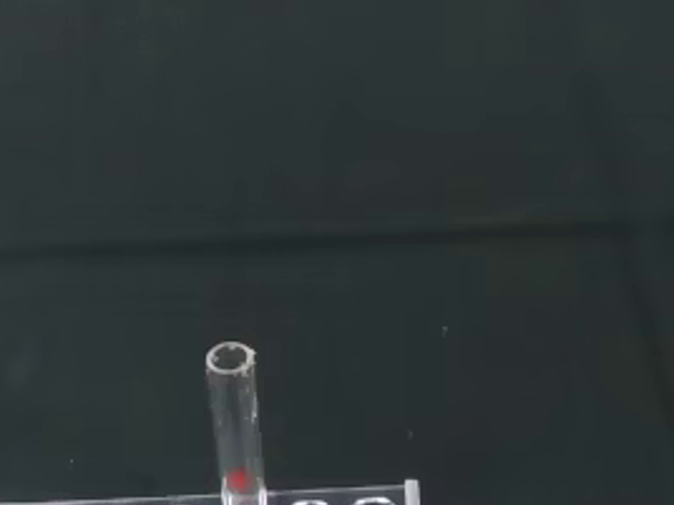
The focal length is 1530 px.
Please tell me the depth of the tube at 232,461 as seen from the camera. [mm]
538
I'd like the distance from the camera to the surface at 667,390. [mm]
712
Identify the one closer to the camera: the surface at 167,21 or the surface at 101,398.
surface at 101,398
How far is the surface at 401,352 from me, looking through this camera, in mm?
738
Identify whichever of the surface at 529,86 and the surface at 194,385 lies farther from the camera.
surface at 529,86
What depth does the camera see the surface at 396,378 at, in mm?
724
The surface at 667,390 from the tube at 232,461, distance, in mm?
258
